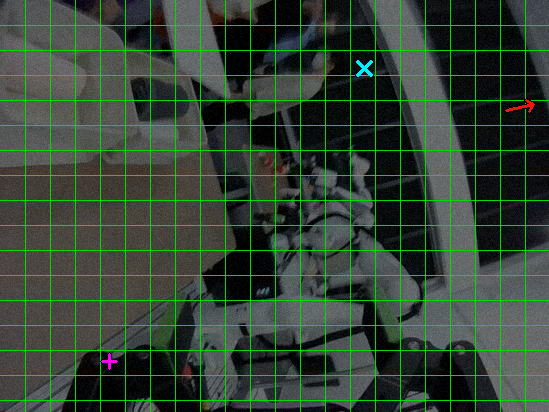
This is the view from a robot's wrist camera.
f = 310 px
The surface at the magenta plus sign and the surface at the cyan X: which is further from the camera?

the surface at the cyan X

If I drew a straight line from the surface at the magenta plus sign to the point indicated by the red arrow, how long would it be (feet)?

17.7 feet

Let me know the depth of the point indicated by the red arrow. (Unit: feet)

10.9 feet

